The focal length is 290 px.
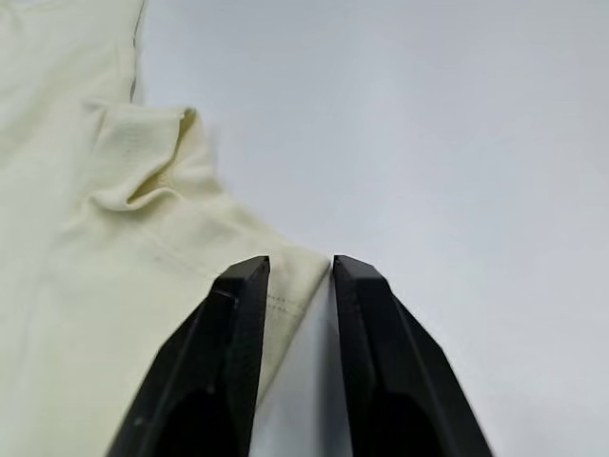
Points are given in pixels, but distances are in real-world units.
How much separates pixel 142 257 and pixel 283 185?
6.6cm

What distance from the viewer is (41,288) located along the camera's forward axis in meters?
0.119

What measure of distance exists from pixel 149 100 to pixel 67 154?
5.4cm

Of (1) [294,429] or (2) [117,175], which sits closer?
(1) [294,429]

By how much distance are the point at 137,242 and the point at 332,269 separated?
81mm

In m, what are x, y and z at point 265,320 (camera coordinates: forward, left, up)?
(0.098, 0.013, -0.026)

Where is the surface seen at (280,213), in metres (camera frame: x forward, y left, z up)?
(0.122, 0.010, 0.013)

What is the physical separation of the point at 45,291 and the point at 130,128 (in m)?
0.079

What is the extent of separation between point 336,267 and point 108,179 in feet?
0.360

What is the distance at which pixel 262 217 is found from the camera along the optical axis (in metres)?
0.121

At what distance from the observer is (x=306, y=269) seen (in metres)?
0.102

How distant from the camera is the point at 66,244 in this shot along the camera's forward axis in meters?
0.123

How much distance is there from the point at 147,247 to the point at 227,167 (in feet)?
0.165

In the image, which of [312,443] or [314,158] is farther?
[314,158]

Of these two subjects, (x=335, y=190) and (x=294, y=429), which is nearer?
(x=294, y=429)

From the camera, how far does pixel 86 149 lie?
0.146m

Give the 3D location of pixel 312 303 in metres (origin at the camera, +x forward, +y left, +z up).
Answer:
(0.101, -0.003, -0.021)

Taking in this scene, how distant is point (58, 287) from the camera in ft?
0.387

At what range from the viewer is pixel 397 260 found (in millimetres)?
106

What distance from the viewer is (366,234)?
0.112m

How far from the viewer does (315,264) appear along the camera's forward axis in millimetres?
103
